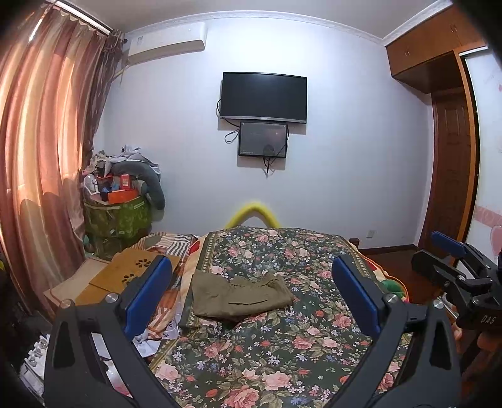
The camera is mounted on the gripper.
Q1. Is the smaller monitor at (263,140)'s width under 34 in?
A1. Yes.

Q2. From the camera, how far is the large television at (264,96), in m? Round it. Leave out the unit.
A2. 1.44

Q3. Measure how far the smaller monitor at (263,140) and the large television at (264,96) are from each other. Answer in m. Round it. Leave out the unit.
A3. 0.39

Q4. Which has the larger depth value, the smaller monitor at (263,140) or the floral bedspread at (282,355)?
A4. smaller monitor

